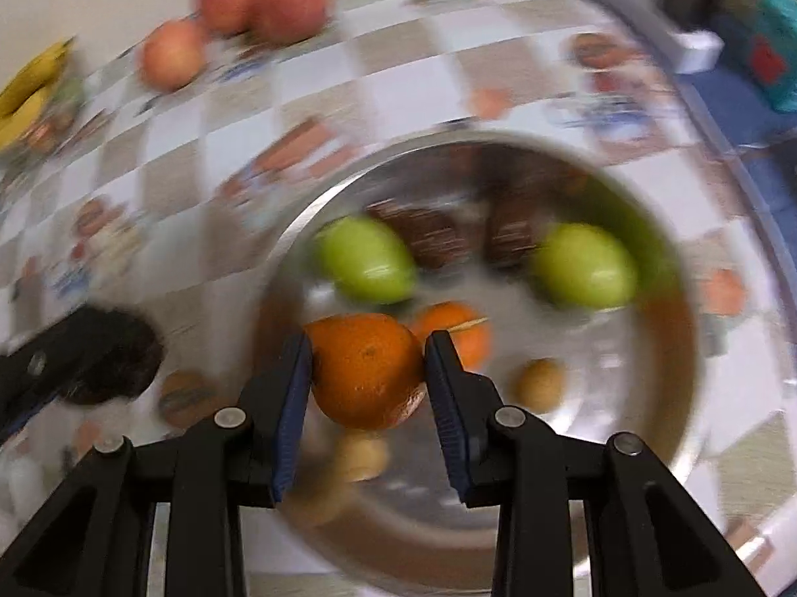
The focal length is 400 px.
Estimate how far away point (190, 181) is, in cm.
28.3
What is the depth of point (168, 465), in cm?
6.5
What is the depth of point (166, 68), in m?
0.316
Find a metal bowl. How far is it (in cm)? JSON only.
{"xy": [400, 530], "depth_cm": 15.6}
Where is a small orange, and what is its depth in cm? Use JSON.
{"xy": [466, 325], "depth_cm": 16.9}
